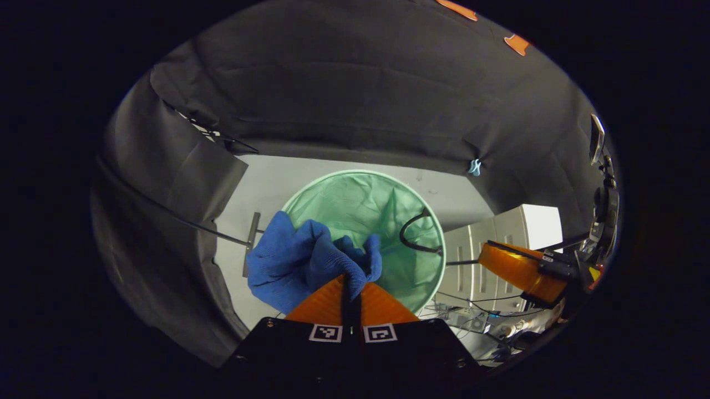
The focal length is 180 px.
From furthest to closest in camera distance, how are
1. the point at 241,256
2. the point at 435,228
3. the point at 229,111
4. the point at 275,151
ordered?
the point at 275,151 → the point at 241,256 → the point at 229,111 → the point at 435,228

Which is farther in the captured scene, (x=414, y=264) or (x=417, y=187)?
(x=417, y=187)

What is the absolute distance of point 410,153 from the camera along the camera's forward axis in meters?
0.875

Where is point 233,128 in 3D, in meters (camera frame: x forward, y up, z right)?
(0.592, 0.378, -0.545)

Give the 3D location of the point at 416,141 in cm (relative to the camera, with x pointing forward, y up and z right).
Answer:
(78.4, 33.8, 30.1)

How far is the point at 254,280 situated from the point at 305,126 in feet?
2.282

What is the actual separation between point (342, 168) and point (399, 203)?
543 mm

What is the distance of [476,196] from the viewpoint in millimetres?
1003

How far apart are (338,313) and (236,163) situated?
91.4cm

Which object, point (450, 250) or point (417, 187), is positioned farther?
point (417, 187)

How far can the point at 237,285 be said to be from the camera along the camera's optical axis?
0.553 metres

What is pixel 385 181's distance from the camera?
393 millimetres

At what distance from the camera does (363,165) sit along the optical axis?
928 millimetres

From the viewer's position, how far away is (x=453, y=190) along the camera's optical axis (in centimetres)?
97.9

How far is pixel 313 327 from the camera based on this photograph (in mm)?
68

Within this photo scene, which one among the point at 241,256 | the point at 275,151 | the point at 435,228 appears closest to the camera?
the point at 435,228

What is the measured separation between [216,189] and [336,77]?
72.8cm

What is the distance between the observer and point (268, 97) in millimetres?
479

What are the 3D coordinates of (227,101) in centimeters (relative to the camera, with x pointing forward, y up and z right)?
(43.5, 44.2, -48.9)

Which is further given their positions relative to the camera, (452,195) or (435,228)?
(452,195)

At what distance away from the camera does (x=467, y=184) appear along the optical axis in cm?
103.4

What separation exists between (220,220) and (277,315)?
0.548 m

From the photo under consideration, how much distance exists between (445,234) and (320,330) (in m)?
0.702
